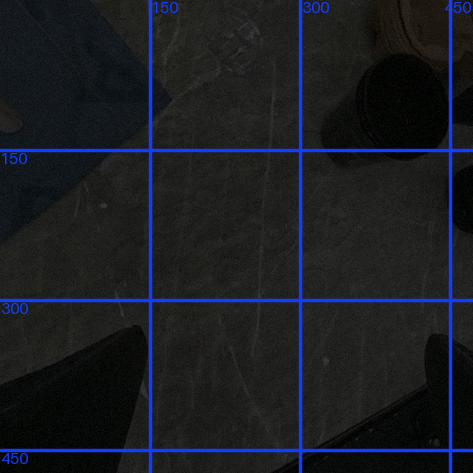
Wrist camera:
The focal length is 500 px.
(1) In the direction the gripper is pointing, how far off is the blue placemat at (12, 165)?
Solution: 19.5 cm.
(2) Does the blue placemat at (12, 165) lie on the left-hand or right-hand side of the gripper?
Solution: Left.
